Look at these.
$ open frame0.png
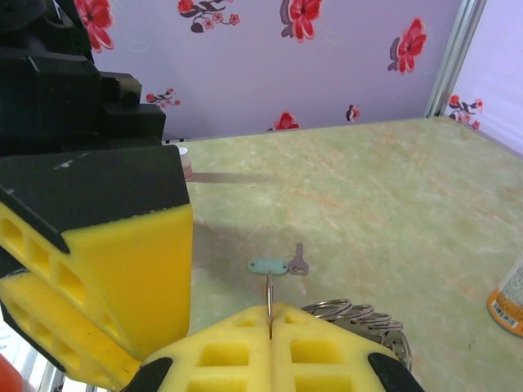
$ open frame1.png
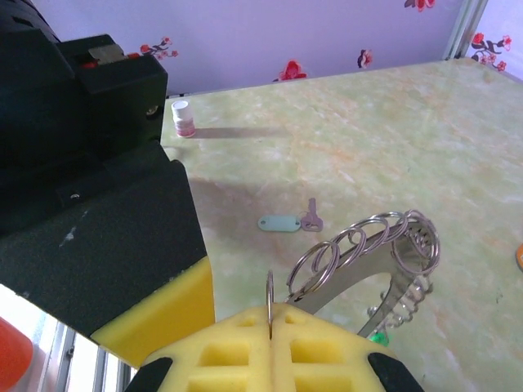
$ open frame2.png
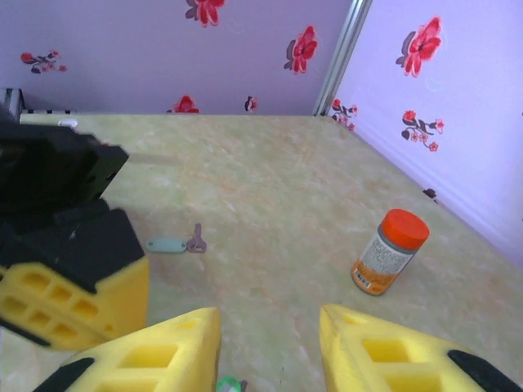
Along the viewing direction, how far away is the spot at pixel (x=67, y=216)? Approximately 154 millimeters.
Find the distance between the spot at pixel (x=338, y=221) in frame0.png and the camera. Approximately 459 millimeters.
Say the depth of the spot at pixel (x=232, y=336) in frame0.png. Approximately 72 millimeters.
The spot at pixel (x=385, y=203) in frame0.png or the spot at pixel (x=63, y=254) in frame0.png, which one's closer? The spot at pixel (x=63, y=254) in frame0.png.
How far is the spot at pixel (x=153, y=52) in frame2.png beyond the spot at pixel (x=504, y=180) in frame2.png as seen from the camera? Approximately 93 millimeters.
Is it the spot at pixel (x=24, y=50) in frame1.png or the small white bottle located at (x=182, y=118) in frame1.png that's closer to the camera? The spot at pixel (x=24, y=50) in frame1.png.
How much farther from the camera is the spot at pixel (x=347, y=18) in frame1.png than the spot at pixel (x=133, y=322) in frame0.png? 586 millimeters.
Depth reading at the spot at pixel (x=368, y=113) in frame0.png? Approximately 812 millimeters.
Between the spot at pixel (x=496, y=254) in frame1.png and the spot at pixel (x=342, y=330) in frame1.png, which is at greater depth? The spot at pixel (x=496, y=254) in frame1.png.
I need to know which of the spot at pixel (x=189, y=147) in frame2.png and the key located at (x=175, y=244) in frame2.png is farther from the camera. The spot at pixel (x=189, y=147) in frame2.png.
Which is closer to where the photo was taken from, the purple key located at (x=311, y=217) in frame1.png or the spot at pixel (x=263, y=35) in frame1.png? The purple key located at (x=311, y=217) in frame1.png.
